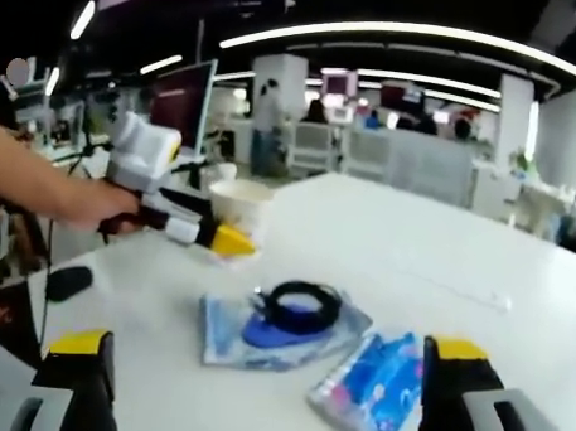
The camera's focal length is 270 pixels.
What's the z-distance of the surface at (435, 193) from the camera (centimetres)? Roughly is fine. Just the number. 114
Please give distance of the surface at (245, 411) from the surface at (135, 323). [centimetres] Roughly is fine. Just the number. 20
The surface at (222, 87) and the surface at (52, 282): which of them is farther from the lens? surface at (222, 87)
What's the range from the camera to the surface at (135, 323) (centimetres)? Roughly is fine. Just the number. 30
